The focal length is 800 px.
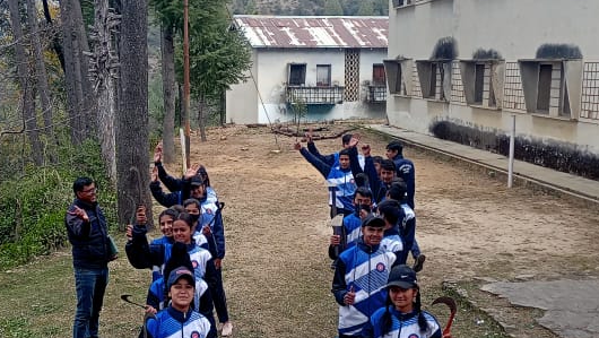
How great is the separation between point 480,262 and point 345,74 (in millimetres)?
27836

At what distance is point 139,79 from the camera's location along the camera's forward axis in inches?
527

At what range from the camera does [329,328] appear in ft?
28.0

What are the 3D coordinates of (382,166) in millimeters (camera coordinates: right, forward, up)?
(1007, 9860, 21)

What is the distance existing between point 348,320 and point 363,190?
229 centimetres

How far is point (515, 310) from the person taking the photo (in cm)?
894

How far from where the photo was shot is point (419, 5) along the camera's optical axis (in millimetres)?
27238

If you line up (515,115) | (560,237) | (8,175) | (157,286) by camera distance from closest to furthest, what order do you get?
(157,286)
(560,237)
(8,175)
(515,115)

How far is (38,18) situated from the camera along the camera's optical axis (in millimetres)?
30563

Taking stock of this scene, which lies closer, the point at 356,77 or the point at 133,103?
the point at 133,103

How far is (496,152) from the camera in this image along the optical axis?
2189 centimetres

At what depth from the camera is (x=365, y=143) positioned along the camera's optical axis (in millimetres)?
27173

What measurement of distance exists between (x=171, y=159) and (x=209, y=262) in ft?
57.6

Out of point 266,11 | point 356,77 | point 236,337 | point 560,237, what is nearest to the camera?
point 236,337

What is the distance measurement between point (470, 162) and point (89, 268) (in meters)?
14.8

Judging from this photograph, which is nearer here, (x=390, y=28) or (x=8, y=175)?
(x=8, y=175)

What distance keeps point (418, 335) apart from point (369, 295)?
1.31 metres

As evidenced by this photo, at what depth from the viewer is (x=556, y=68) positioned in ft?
63.3

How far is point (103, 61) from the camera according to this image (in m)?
17.3

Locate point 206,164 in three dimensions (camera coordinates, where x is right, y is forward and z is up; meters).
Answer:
(-2.79, 23.93, 0.13)

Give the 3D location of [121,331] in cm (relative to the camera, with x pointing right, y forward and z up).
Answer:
(-189, 836, -173)

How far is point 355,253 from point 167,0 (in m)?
18.4

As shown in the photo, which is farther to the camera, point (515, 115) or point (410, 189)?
point (515, 115)
